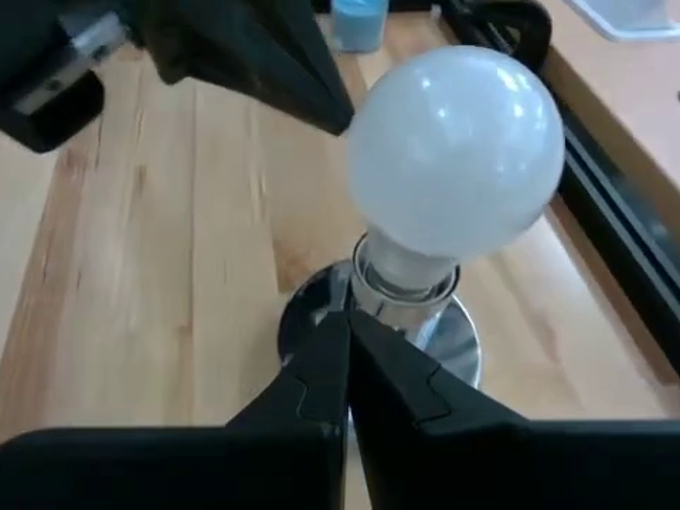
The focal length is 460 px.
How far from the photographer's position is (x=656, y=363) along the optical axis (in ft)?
0.802

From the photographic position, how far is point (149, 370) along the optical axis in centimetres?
21.6

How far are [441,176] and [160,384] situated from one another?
0.168m

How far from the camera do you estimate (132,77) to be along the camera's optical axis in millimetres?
360

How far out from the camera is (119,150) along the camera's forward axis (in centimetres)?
30.7

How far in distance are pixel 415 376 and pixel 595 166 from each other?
0.294 m

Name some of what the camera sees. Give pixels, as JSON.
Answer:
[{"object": "silver socket disc", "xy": [454, 344]}]

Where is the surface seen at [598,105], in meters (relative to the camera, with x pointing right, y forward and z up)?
(0.205, 0.376, 0.119)

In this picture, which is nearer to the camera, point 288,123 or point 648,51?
point 288,123

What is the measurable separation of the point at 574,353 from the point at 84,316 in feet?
0.828

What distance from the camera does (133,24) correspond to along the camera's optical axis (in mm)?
155

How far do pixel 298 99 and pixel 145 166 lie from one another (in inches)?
6.99

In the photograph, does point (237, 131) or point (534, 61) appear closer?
point (237, 131)

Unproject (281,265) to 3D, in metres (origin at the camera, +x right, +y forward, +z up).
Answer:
(-0.034, 0.260, -0.006)

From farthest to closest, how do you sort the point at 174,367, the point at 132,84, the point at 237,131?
the point at 132,84 → the point at 237,131 → the point at 174,367

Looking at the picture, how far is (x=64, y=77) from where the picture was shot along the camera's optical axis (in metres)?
0.153

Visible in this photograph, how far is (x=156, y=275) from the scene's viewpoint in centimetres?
24.9

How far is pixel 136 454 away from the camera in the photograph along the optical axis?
3.3cm
